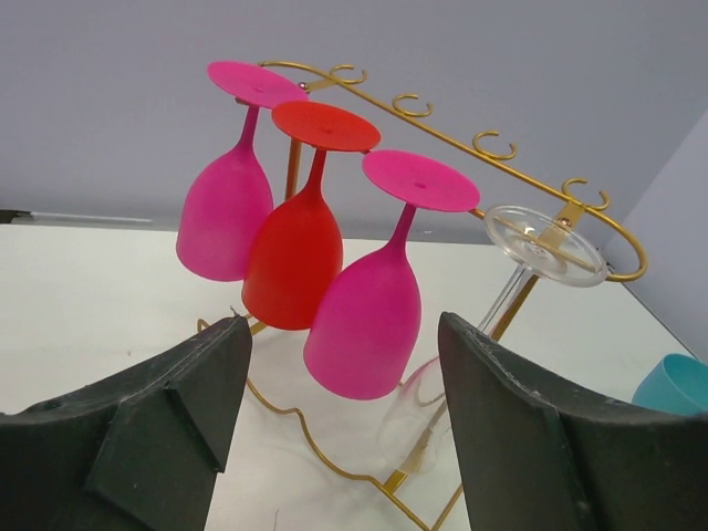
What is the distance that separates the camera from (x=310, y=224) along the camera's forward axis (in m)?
0.32

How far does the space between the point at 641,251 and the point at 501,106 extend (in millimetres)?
519

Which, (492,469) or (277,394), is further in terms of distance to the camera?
(277,394)

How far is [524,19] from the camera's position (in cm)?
62.6

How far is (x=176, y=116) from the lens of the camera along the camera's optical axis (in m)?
0.61

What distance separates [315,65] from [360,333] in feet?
1.51

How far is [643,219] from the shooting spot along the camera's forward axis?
0.93m

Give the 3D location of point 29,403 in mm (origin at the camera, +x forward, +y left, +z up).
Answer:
(431, 332, -134)

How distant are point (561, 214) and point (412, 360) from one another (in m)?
0.36

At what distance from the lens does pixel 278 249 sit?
1.068 ft

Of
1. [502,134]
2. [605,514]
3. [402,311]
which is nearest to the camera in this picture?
[605,514]

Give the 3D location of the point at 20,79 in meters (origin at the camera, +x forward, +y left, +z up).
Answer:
(0.533, 0.421, 0.237)

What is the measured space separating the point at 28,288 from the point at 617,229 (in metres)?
0.64

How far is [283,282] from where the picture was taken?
0.33 metres

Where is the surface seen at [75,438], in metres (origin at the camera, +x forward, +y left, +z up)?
(0.057, 0.038, -0.022)

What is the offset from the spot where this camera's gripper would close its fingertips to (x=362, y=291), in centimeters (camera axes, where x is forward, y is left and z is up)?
(13.5, -0.7, 0.2)

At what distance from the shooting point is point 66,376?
461 mm

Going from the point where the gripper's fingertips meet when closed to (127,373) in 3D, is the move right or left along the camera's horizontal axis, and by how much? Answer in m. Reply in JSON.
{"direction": "left", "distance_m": 0.043}

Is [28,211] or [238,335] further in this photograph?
[28,211]

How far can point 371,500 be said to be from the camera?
0.44 metres

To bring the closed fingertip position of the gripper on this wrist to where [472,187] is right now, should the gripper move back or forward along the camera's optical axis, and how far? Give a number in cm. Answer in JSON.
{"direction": "forward", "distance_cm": 12.3}

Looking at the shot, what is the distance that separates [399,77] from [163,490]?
2.157 feet

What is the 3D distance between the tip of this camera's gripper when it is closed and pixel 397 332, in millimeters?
144

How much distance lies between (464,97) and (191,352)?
68.9cm

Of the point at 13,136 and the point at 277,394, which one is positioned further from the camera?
the point at 13,136

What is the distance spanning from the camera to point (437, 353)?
0.62 m

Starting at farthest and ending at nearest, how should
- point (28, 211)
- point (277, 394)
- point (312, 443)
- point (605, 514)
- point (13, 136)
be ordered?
1. point (28, 211)
2. point (13, 136)
3. point (277, 394)
4. point (312, 443)
5. point (605, 514)
